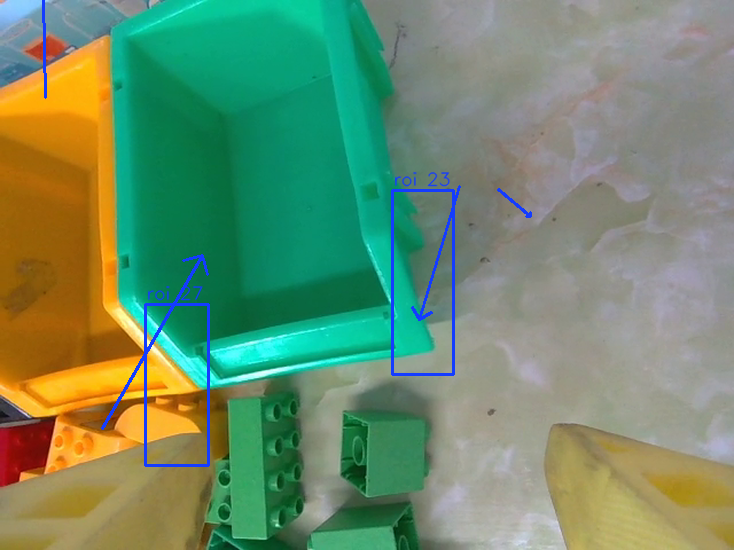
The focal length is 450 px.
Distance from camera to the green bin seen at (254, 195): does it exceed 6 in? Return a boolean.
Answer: True
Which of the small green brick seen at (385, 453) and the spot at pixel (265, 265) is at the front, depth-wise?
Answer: small green brick seen at (385, 453)
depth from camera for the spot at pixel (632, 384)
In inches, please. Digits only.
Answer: 7.5
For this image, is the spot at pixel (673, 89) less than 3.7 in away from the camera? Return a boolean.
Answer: False
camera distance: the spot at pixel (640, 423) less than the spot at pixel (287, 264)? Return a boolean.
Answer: True
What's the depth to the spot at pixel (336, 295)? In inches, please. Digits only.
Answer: 9.4
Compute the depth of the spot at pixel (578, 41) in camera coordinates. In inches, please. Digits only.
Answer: 8.6
